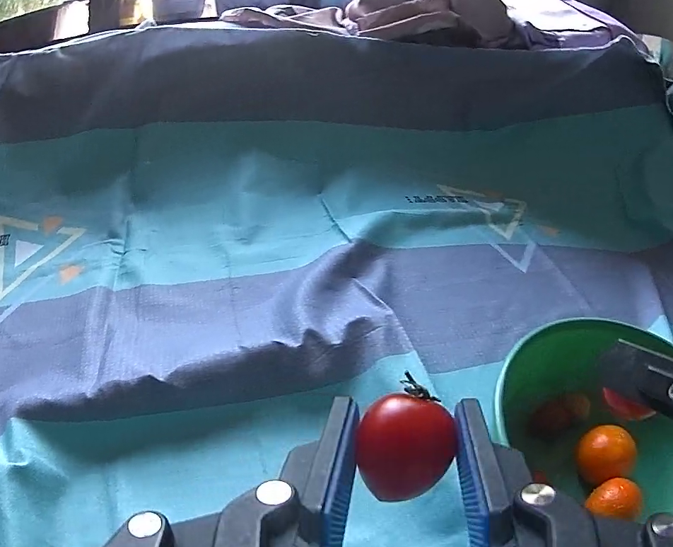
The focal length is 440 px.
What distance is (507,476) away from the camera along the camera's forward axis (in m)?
0.078

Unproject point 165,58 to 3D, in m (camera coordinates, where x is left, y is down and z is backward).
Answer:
(0.240, -0.287, -0.502)

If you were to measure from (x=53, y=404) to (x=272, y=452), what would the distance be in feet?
0.530

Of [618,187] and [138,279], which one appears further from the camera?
[618,187]

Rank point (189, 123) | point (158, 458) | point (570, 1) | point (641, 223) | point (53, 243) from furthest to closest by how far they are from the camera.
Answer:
1. point (570, 1)
2. point (641, 223)
3. point (189, 123)
4. point (53, 243)
5. point (158, 458)

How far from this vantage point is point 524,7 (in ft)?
1.982

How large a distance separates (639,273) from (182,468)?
58.5cm

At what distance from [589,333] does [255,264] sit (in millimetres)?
308

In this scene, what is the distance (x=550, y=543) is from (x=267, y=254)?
1.316ft

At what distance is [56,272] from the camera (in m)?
0.390

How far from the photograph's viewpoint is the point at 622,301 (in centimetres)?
43.4

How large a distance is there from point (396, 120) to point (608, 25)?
1.371 ft

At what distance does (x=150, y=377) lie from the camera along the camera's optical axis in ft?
0.891

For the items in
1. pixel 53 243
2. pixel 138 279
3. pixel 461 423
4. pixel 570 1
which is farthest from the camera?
pixel 570 1

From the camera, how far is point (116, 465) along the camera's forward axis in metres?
0.246

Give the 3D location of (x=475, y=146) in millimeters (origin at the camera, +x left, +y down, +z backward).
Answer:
(-206, -198, -621)

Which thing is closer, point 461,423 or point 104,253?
point 461,423

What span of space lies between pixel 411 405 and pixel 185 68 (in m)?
0.553

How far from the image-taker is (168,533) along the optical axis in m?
0.068

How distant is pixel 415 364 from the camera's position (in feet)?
0.967

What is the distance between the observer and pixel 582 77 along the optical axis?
0.537m

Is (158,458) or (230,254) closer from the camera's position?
(158,458)

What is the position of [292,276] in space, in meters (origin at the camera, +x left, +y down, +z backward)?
(0.042, 0.002, -0.410)
